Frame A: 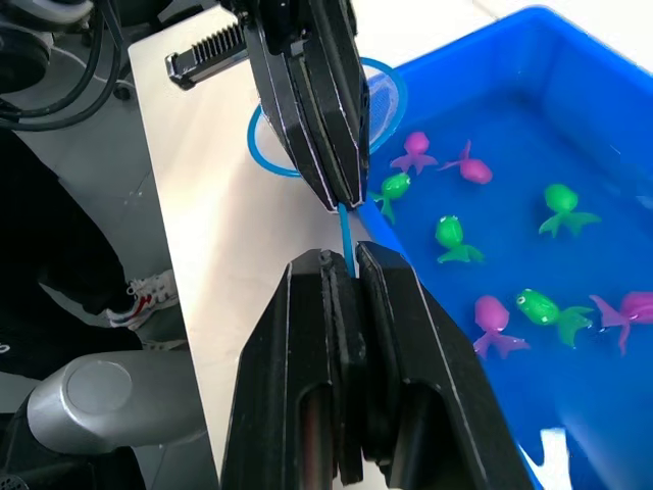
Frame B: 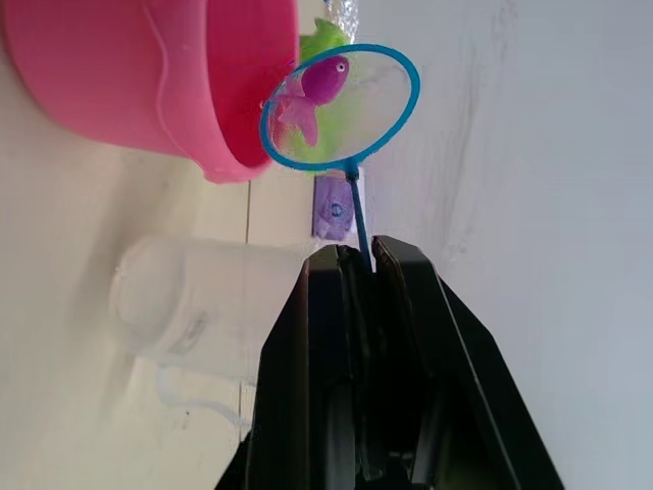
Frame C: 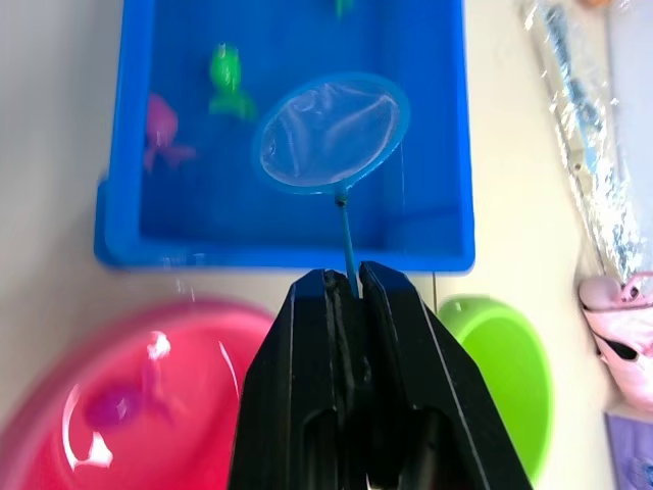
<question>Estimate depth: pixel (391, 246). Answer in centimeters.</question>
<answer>about 27.1 cm</answer>
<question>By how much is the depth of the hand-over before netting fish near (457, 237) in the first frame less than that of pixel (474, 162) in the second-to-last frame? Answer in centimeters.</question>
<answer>46.2 cm</answer>
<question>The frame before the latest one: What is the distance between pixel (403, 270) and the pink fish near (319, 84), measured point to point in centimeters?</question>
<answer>about 12.7 cm</answer>
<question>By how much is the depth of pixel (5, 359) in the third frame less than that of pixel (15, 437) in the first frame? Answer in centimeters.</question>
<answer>17.0 cm</answer>
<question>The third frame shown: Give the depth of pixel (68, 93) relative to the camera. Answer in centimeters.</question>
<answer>about 18.9 cm</answer>
